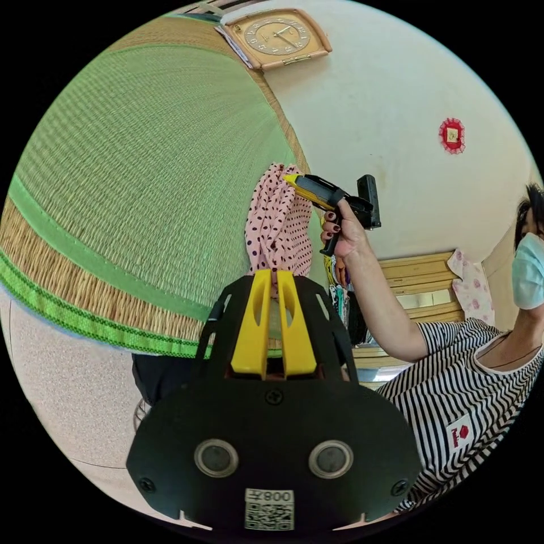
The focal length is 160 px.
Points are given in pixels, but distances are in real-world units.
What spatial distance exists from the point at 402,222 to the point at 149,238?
1685 mm

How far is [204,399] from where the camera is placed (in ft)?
0.15

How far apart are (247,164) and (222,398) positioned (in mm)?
333

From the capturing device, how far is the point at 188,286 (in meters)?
0.14

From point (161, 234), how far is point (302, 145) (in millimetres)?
969

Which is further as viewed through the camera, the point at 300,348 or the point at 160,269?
the point at 160,269

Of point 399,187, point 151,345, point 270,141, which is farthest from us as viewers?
point 399,187

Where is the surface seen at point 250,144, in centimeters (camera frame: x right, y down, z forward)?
(-5.2, -28.6, 27.0)

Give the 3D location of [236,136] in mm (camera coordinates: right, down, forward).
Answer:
(-72, -265, 226)

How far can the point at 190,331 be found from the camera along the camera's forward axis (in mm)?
130

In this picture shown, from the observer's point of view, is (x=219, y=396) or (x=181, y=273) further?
(x=181, y=273)

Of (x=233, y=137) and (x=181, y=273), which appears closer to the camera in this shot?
(x=181, y=273)

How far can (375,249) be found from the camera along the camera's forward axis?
1.56 metres

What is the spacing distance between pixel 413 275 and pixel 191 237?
211.5 centimetres

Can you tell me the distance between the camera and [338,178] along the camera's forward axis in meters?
0.89

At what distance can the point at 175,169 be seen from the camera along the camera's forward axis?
125 mm

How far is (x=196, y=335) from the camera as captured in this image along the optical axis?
0.13 meters

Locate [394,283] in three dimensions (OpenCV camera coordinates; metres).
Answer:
(1.359, 0.064, 1.503)

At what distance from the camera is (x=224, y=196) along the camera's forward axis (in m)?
0.19

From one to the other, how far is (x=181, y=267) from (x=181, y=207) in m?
0.06

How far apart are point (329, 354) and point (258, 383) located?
3.5 cm

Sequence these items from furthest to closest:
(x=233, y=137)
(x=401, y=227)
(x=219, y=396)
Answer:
(x=401, y=227), (x=233, y=137), (x=219, y=396)

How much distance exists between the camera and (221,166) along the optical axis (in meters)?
0.19
